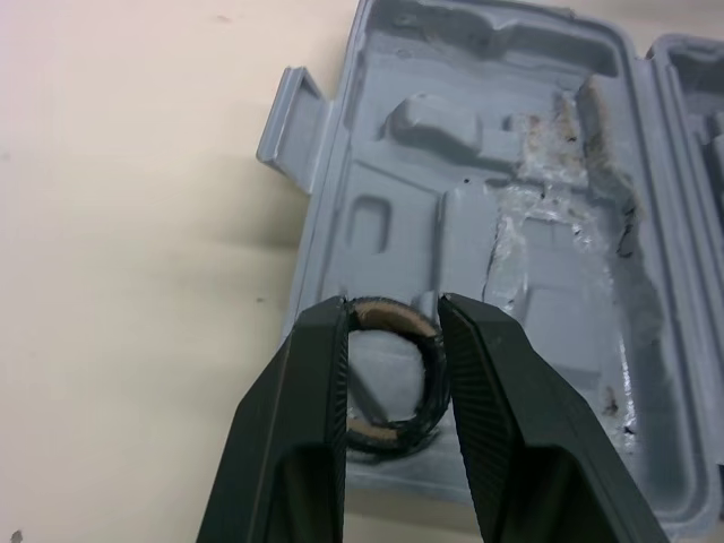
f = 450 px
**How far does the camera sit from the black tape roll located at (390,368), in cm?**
The black tape roll located at (390,368) lies at roughly 12.9 centimetres from the camera.

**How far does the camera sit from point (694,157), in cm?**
Point (694,157) lies at roughly 16.7 centimetres from the camera.

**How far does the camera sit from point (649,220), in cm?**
Point (649,220) lies at roughly 15.7 centimetres from the camera.

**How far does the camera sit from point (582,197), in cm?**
Point (582,197) lies at roughly 16.7 centimetres from the camera.

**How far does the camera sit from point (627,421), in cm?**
Point (627,421) lies at roughly 13.2 centimetres from the camera.

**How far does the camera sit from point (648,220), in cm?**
Point (648,220) lies at roughly 15.7 centimetres from the camera.

